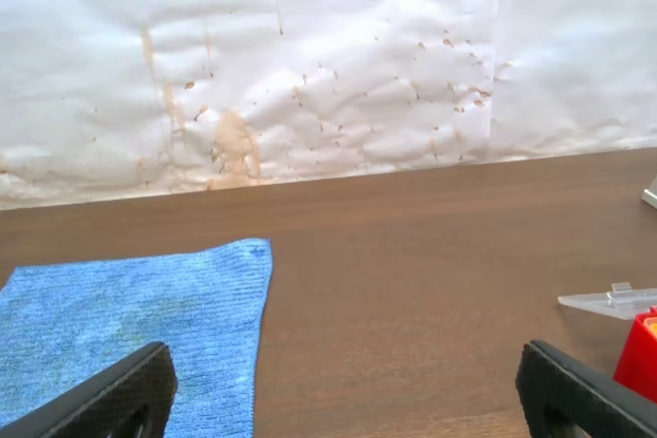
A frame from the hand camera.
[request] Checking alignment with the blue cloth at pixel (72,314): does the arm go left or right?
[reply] left
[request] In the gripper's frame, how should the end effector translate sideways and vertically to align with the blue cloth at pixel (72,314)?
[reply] left 0.274 meters, down 0.181 meters
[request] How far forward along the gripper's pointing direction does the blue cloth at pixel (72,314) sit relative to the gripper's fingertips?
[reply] ~0.215 meters
